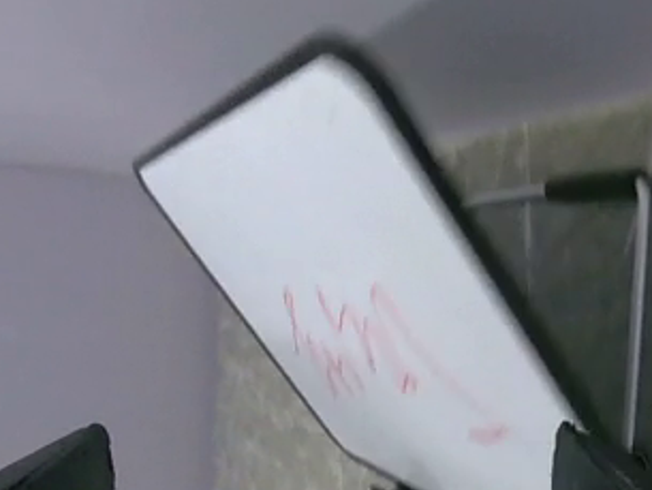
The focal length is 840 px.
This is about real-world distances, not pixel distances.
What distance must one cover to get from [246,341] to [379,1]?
547 millimetres

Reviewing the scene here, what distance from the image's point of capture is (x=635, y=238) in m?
0.316

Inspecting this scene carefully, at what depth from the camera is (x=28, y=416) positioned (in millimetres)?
841

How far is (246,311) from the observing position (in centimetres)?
44.9

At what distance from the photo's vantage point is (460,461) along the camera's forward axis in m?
0.318

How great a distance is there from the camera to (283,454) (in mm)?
667

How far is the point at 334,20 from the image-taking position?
0.296 m

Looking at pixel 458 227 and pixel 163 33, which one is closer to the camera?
pixel 458 227

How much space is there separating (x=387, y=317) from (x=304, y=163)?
60mm

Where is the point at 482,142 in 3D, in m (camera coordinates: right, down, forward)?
(0.078, -0.051, 0.426)

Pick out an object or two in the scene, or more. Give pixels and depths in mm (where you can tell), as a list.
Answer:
- thin wire stand [638,287]
- scribbled whiteboard [366,300]: 287 mm

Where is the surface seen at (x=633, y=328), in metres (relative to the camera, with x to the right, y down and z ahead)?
(0.116, 0.031, 0.310)

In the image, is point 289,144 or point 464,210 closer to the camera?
point 464,210

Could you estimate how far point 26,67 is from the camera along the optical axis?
0.410 m

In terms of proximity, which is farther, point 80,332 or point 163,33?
point 80,332

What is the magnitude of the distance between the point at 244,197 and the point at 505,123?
0.142 metres

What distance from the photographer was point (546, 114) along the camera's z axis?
374 mm

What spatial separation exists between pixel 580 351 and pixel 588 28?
133 millimetres
